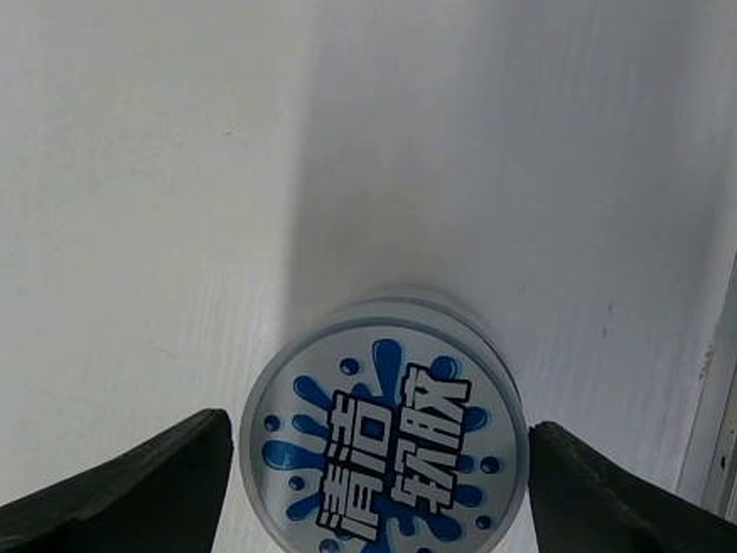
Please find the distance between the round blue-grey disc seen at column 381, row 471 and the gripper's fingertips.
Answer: Roughly 1 cm.
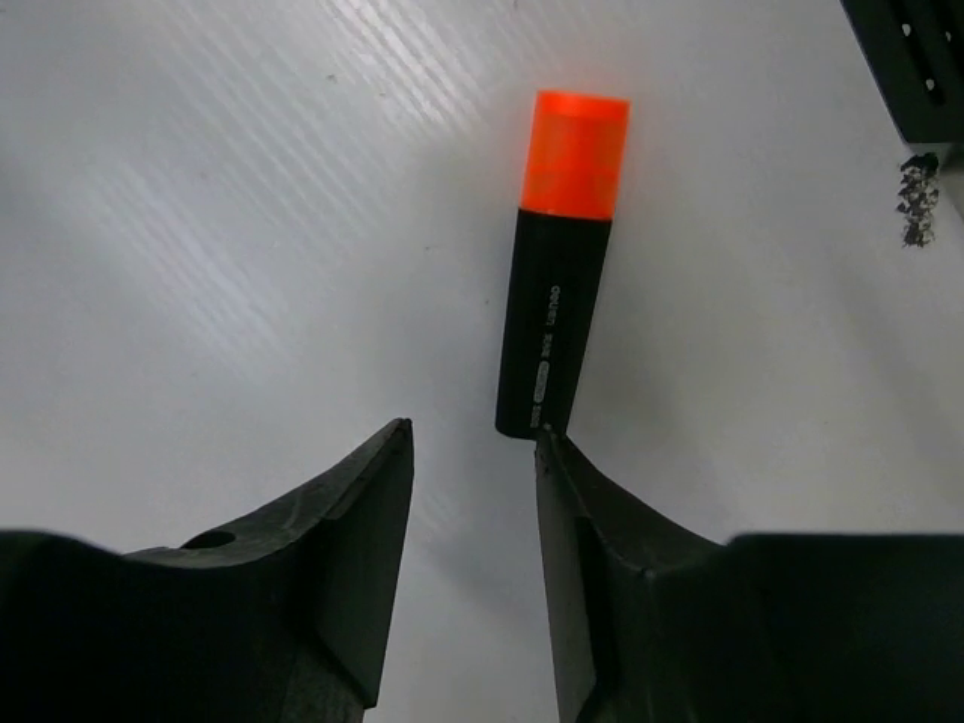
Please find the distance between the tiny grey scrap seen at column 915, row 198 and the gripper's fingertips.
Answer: Roughly 15 cm.
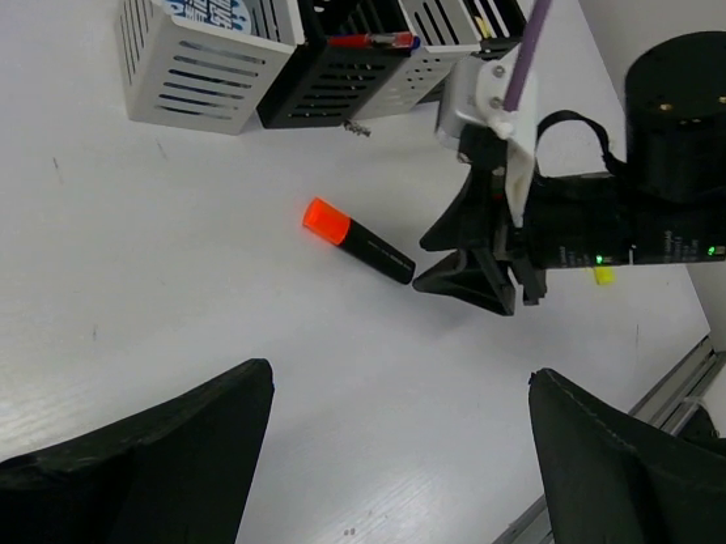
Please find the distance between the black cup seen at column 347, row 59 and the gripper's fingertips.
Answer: Roughly 28 cm.
